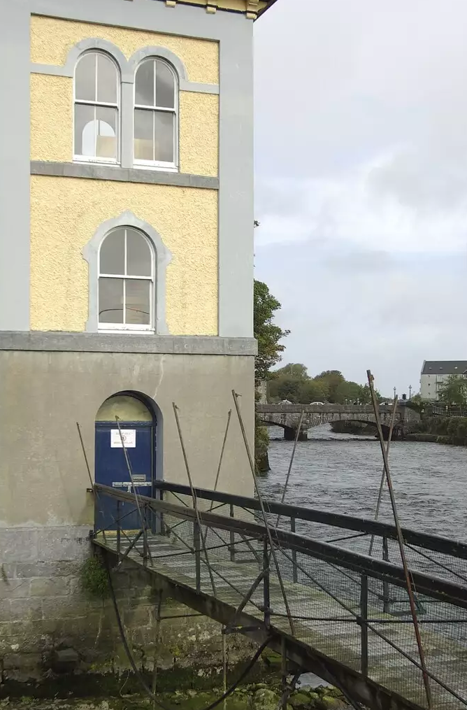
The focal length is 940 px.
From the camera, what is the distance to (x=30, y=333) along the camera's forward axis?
14.1 m

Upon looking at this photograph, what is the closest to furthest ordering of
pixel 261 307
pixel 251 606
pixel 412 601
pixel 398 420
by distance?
pixel 412 601 → pixel 251 606 → pixel 261 307 → pixel 398 420

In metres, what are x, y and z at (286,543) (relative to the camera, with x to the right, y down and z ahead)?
(0.50, 1.79, 8.79)

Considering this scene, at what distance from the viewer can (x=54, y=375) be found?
14.2 m

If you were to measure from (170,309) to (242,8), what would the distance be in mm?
5000

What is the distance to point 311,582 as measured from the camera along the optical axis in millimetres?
10116

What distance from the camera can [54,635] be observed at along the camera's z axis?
13.8m

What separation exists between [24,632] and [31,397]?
137 inches

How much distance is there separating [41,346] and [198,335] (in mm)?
2523

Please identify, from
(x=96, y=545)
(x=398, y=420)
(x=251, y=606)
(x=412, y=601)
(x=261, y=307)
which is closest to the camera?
(x=412, y=601)

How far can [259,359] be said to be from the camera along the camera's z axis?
1455 inches

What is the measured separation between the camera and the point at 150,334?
14.9 m

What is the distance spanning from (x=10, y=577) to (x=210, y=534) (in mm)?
3688

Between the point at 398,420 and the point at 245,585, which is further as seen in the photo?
the point at 398,420

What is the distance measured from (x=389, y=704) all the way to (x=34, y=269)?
31.1 feet

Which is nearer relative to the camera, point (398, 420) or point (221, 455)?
point (221, 455)

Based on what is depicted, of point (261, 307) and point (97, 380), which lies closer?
point (97, 380)

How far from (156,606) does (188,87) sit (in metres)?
8.21

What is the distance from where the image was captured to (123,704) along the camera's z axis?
43.8 ft

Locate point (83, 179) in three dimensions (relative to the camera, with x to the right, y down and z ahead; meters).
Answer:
(-2.29, -2.67, 14.65)

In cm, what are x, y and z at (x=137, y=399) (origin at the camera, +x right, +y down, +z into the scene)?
(-154, 71, 1504)

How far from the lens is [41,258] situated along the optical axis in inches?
568

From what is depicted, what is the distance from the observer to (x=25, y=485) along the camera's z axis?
13994 millimetres
